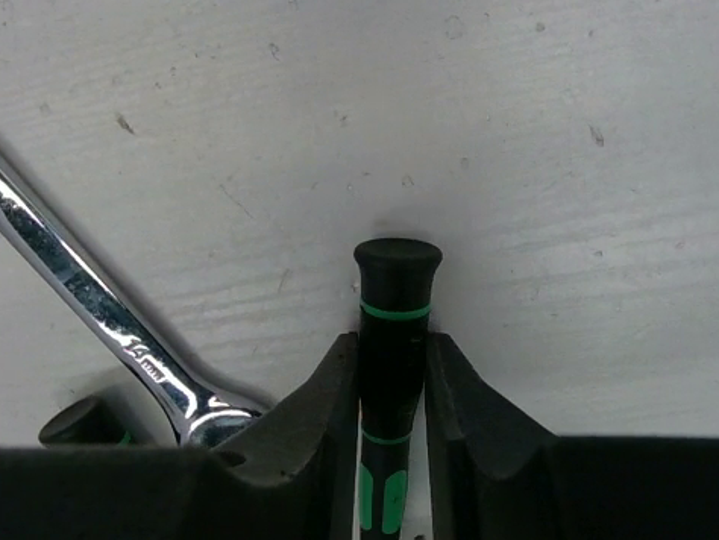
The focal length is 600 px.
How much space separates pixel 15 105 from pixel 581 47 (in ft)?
0.41

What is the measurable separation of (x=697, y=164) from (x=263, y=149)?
97 mm

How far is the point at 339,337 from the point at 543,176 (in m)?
0.06

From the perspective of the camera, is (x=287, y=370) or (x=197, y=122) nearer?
(x=197, y=122)

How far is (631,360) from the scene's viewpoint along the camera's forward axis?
0.15 meters

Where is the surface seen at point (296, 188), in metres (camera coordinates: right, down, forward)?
(-0.014, -0.019, 0.137)

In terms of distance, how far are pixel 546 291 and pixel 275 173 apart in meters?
0.07

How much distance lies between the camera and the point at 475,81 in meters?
0.13

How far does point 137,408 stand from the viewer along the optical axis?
0.527 ft

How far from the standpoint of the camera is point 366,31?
0.408ft

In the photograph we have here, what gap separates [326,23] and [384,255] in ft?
0.17

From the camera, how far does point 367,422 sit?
0.14 metres

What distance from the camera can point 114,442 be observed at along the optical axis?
0.16 metres

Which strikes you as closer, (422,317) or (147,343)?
(422,317)

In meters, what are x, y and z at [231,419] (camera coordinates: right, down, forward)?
(-0.033, 0.039, 0.158)

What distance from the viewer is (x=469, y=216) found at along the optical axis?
0.447ft

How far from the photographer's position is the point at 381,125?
131 mm

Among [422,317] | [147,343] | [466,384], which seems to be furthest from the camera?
[147,343]

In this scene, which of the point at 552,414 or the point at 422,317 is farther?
the point at 552,414

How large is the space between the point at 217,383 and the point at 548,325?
0.09 metres

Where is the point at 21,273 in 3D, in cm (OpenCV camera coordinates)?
(-8.2, 0.1, 15.0)

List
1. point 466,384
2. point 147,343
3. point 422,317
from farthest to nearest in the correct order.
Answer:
point 147,343
point 422,317
point 466,384

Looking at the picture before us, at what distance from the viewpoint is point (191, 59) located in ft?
0.42
